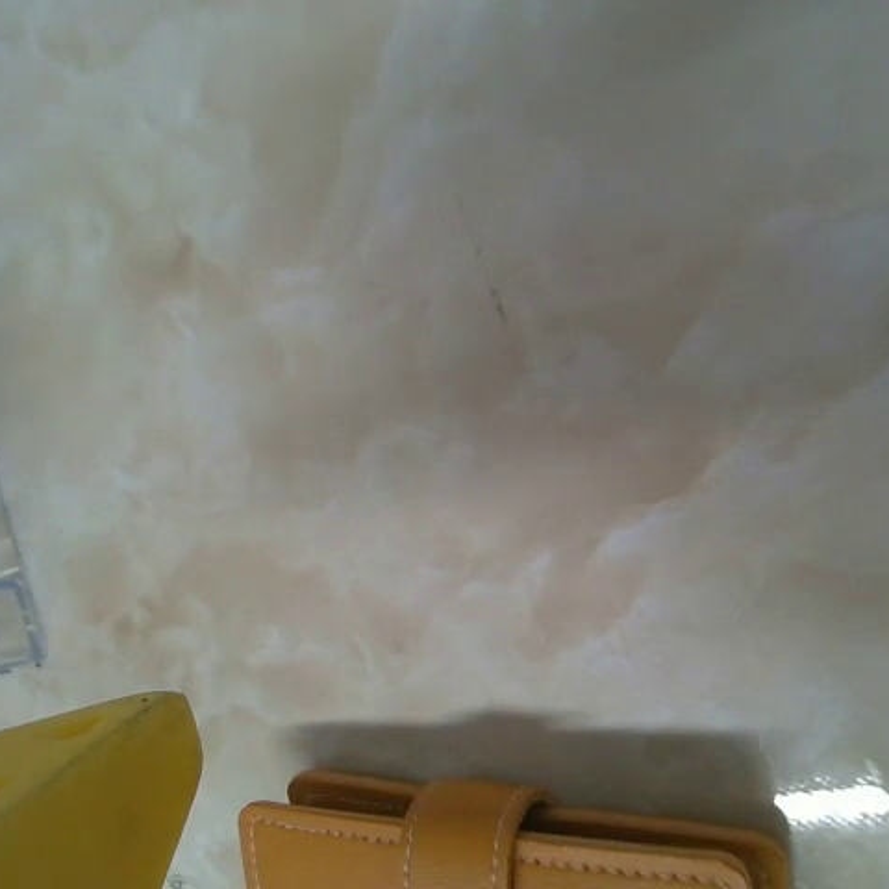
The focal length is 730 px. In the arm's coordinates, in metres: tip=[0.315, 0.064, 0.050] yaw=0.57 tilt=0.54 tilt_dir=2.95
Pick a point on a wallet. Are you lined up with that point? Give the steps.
Wallet: at (349, 832)
Where the gripper would land: (643, 632)
Offset right in the picture: about -0.053 m
Offset up in the picture: about -0.042 m
Picture right, in the arm's axes = (cos(yaw), sin(yaw)) = (cos(0.57), sin(0.57)) = (0.842, 0.540)
Picture up, in the arm's axes = (-sin(yaw), cos(yaw)) = (-0.540, 0.842)
Move = offset right * picture right + offset up * picture up = -0.053 * (0.842, 0.540) + (-0.042) * (-0.540, 0.842) = (-0.022, -0.064) m
New position = tip + move = (0.315, 0.064) + (-0.022, -0.064) = (0.293, 0.000) m
Distance to move = sqrt((-0.022)^2 + (-0.064)^2) = 0.068 m
Lined up (within 0.02 m)? 0.068 >= 0.02, so no
